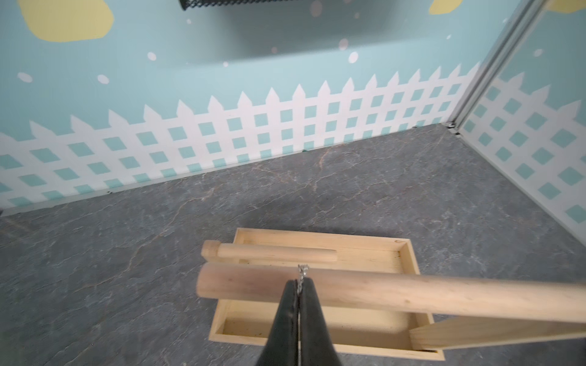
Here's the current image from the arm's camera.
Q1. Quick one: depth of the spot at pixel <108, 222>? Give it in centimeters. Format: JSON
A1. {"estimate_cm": 40.7}

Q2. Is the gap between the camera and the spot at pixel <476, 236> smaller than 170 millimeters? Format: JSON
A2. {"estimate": false}

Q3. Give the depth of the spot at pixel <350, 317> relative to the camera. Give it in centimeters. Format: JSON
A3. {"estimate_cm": 31.1}

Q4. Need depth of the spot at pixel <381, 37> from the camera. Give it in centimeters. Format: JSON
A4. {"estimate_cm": 42.1}

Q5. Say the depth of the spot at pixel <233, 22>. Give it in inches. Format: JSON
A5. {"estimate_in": 13.3}

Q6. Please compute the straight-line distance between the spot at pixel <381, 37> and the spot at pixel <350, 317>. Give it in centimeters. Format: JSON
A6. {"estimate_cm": 49.0}

